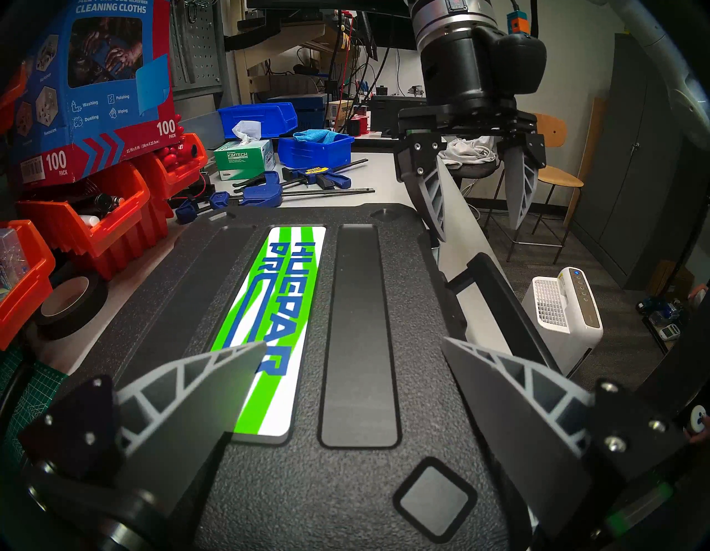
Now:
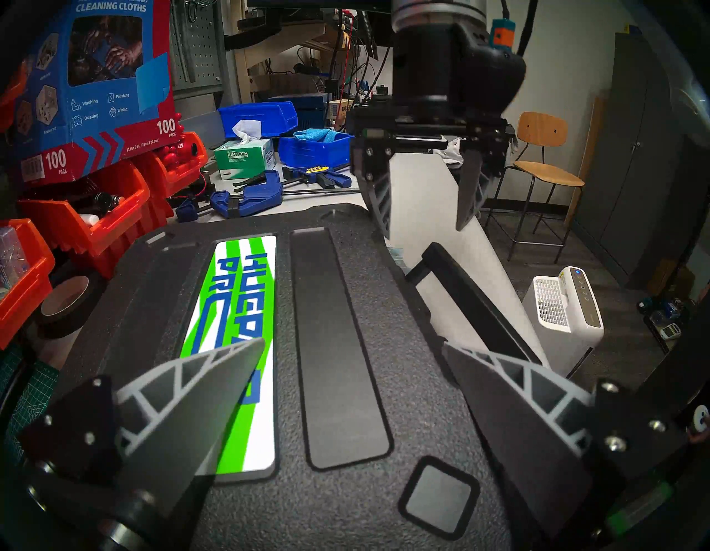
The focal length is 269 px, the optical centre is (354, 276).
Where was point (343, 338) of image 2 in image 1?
moved
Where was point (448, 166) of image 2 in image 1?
[448, 167]
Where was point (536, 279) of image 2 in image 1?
[535, 280]
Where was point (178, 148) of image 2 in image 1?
[178, 150]
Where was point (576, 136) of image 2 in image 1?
[575, 137]
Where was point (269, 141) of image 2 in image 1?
[268, 142]
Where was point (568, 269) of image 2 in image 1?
[567, 270]
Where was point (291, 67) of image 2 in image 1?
[291, 68]
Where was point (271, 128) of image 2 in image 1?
[270, 129]
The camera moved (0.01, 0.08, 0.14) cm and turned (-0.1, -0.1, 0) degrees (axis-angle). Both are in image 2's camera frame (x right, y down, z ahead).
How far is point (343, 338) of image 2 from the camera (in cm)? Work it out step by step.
In image 1: it moved, so can't triangulate
Depth by eye: about 11.9 cm
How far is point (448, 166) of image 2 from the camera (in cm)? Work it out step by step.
In image 1: (448, 167)
Lens distortion: small
Without the rotation = (448, 167) rotated by (0.1, 0.1, 0) degrees = (449, 166)
Shift in x = 449 - 448 = 1 px, too small to triangulate
Depth by eye: about 168.1 cm
